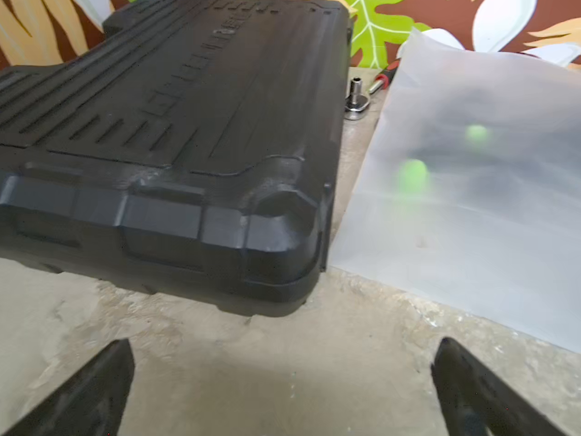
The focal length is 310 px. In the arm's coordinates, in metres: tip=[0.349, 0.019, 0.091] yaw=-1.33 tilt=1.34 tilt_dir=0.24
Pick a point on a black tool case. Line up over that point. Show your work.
Black tool case: at (142, 142)
Where the gripper would land: (285, 433)
Gap right in the picture ≈ -0.081 m
Gap up in the picture ≈ 0.106 m
Picture right, in the arm's axes = (cos(yaw), sin(yaw)) = (cos(-1.33), sin(-1.33)) = (0.238, -0.971)
Picture up, in the arm's axes = (-sin(yaw), cos(yaw)) = (0.971, 0.238)
Move = gap right × picture right + gap up × picture up = -0.081 × (0.238, -0.971) + 0.106 × (0.971, 0.238) = (0.084, 0.104) m
New position = tip + move = (0.349, 0.019) + (0.084, 0.104) = (0.433, 0.123) m
Length of the move = √(0.084² + 0.104²) = 0.134 m
Lined up before the move (within 0.02 m)? 0.134 ≥ 0.02, so no
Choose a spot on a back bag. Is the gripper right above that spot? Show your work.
Back bag: at (539, 222)
Where the gripper would land: (285, 433)
Gap right in the picture ≈ 0.180 m
Gap up in the picture ≈ 0.110 m
Picture right, in the arm's axes = (cos(yaw), sin(yaw)) = (cos(-1.33), sin(-1.33)) = (0.238, -0.971)
Picture up, in the arm's axes = (-sin(yaw), cos(yaw)) = (0.971, 0.238)
Move = gap right × picture right + gap up × picture up = 0.180 × (0.238, -0.971) + 0.110 × (0.971, 0.238) = (0.150, -0.149) m
New position = tip + move = (0.349, 0.019) + (0.150, -0.149) = (0.499, -0.130) m
Length of the move = √(0.150² + (-0.149)²) = 0.211 m
Lined up (within 0.02 m)? 0.211 ≥ 0.02, so no
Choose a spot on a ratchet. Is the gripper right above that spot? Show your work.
Ratchet: at (360, 96)
Where the gripper would land: (285, 433)
Gap right in the picture ≈ 0.083 m
Gap up in the picture ≈ 0.278 m
Picture right, in the arm's axes = (cos(yaw), sin(yaw)) = (cos(-1.33), sin(-1.33)) = (0.238, -0.971)
Picture up, in the arm's axes = (-sin(yaw), cos(yaw)) = (0.971, 0.238)
Move = gap right × picture right + gap up × picture up = 0.083 × (0.238, -0.971) + 0.278 × (0.971, 0.238) = (0.290, -0.014) m
New position = tip + move = (0.349, 0.019) + (0.290, -0.014) = (0.639, 0.005) m
Length of the move = √(0.290² + (-0.014)²) = 0.290 m
Lined up (within 0.02 m)? 0.290 ≥ 0.02, so no
